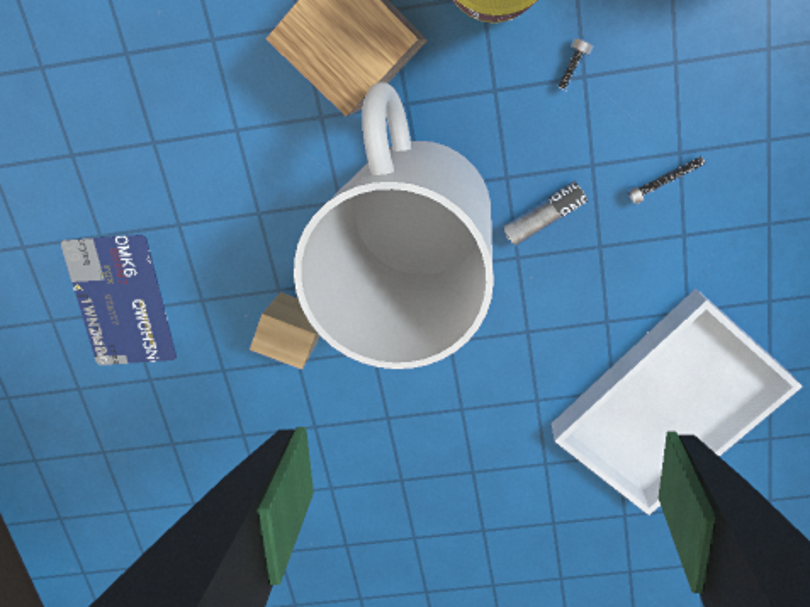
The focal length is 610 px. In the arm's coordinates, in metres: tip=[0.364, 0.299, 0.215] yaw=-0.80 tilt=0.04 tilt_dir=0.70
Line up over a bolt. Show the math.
Bolt: pixel (574, 60)
Spot straight below the gripper: (485, 260)
Offset right in the image ≈ 0.048 m
Offset up in the image ≈ 0.078 m
Image right, in the arm's axes = (cos(yaw), sin(yaw)) = (cos(-0.80), sin(-0.80)) = (0.697, -0.717)
Image up, in the arm's axes = (-sin(yaw), cos(yaw)) = (0.717, 0.697)
Move = offset right * image right + offset up * image up = 0.048 * (0.697, -0.717) + 0.078 * (0.717, 0.697) = (0.089, 0.020) m
New position = tip + move = (0.364, 0.299) + (0.089, 0.020) = (0.453, 0.319) m
Length of the move = sqrt(0.089^2 + 0.020^2) = 0.091 m
Lined up before the move (within 0.02 m)? 0.091 >= 0.02, so no
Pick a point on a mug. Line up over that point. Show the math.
Mug: pixel (399, 249)
Spot straight below the gripper: (485, 260)
Offset right in the image ≈ -0.052 m
Offset up in the image ≈ -0.032 m
Image right, in the arm's axes = (cos(yaw), sin(yaw)) = (cos(-0.80), sin(-0.80)) = (0.697, -0.717)
Image up, in the arm's axes = (-sin(yaw), cos(yaw)) = (0.717, 0.697)
Move = offset right * image right + offset up * image up = -0.052 * (0.697, -0.717) + (-0.032) * (0.717, 0.697) = (-0.059, 0.015) m
New position = tip + move = (0.364, 0.299) + (-0.059, 0.015) = (0.305, 0.314) m
Length of the move = sqrt((-0.059)^2 + 0.015^2) = 0.061 m
Lined up before the move (within 0.02 m)? 0.061 >= 0.02, so no
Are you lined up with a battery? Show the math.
Battery: pixel (545, 213)
Spot straight below the gripper: (485, 260)
Offset right in the image ≈ 0.035 m
Offset up in the image ≈ -0.006 m (measured in the arm's xy plane; from this camera angle, the point appears above the landing spot)
Image right, in the arm's axes = (cos(yaw), sin(yaw)) = (cos(-0.80), sin(-0.80)) = (0.697, -0.717)
Image up, in the arm's axes = (-sin(yaw), cos(yaw)) = (0.717, 0.697)
Move = offset right * image right + offset up * image up = 0.035 * (0.697, -0.717) + (-0.006) * (0.717, 0.697) = (0.020, -0.029) m
New position = tip + move = (0.364, 0.299) + (0.020, -0.029) = (0.384, 0.270) m
Length of the move = sqrt(0.020^2 + (-0.029)^2) = 0.035 m
Lined up (within 0.02 m)? 0.035 >= 0.02, so no
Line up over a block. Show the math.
Block: pixel (345, 36)
Spot straight below the gripper: (485, 260)
Offset right in the image ≈ -0.066 m
Offset up in the image ≈ 0.090 m
Image right, in the arm's axes = (cos(yaw), sin(yaw)) = (cos(-0.80), sin(-0.80)) = (0.697, -0.717)
Image up, in the arm's axes = (-sin(yaw), cos(yaw)) = (0.717, 0.697)
Move = offset right * image right + offset up * image up = -0.066 * (0.697, -0.717) + 0.090 * (0.717, 0.697) = (0.019, 0.110) m
New position = tip + move = (0.364, 0.299) + (0.019, 0.110) = (0.383, 0.409) m
Length of the move = sqrt(0.019^2 + 0.110^2) = 0.112 m
Lined up before the move (within 0.02 m)? 0.112 >= 0.02, so no
